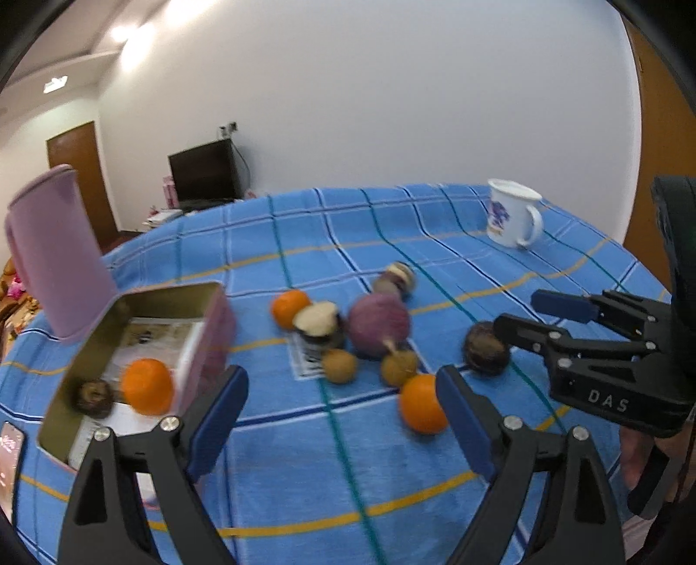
Question: how far is it the purple fruit @ (x=378, y=320) to the dark brown fruit @ (x=486, y=353)
Answer: roughly 8.9 centimeters

Question: Need the farther of the dark brown fruit @ (x=486, y=353) and the orange @ (x=421, y=410) from the camera.
Answer: the dark brown fruit

Question: The purple fruit @ (x=378, y=320) width?
Answer: roughly 4.7 centimeters

Question: Give the depth of the purple fruit @ (x=378, y=320) relative to the camera.
Answer: roughly 18.7 centimeters

